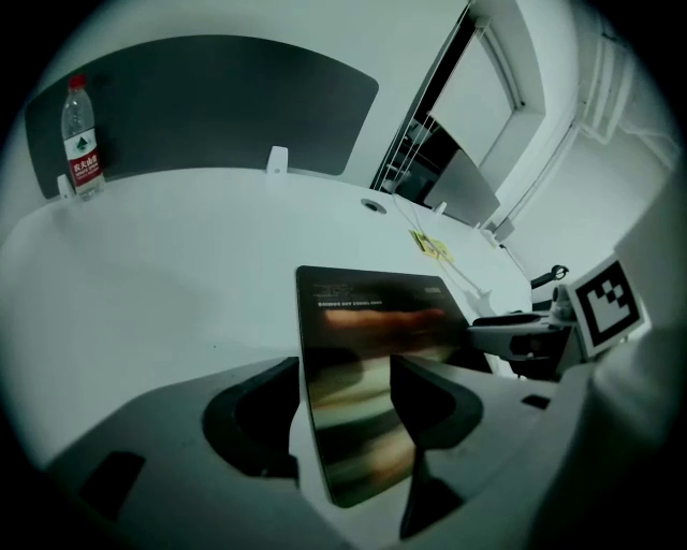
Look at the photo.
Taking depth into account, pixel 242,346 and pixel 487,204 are 45.8 in apart.
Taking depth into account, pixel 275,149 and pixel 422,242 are 13.8 in apart.
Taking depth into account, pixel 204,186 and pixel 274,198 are 4.8 in apart.
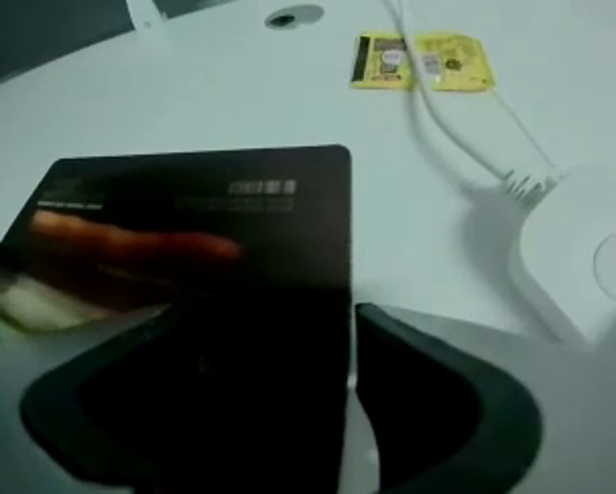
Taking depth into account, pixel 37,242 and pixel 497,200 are 10.4 in apart.
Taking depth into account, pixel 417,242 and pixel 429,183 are 1.3 in apart.
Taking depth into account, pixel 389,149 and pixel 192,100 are 6.2 in apart.
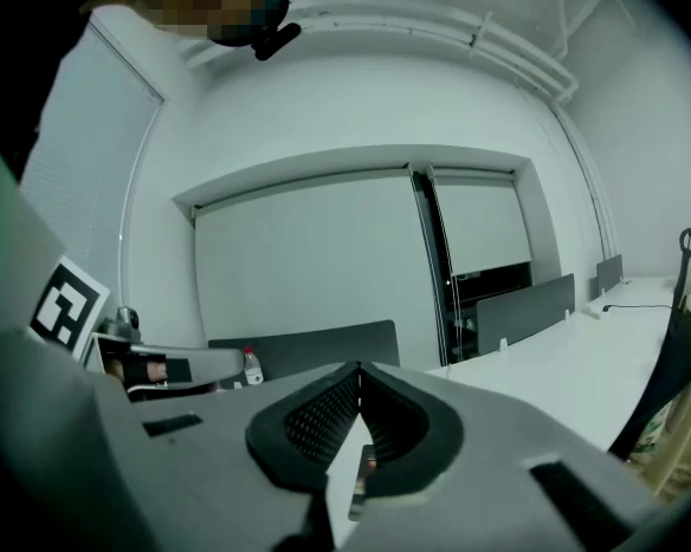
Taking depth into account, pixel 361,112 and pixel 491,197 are 35.8 in apart.
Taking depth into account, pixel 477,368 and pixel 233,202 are 54.7 in apart.
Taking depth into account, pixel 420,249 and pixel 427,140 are 21.6 in apart.
